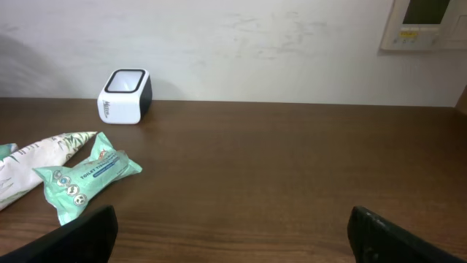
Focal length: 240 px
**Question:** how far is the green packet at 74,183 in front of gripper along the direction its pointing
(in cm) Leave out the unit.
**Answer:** 16.5

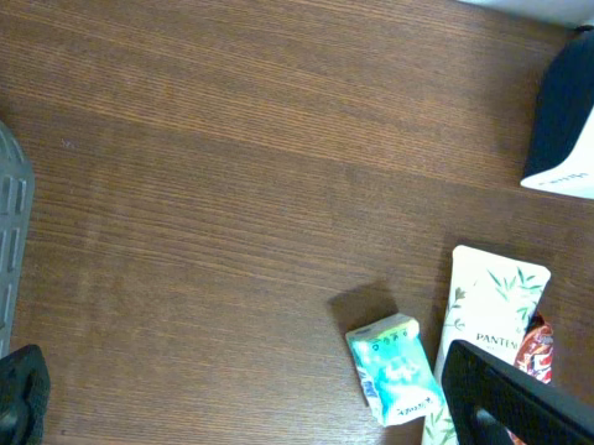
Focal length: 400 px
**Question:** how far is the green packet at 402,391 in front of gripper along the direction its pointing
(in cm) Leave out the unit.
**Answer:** 14.2

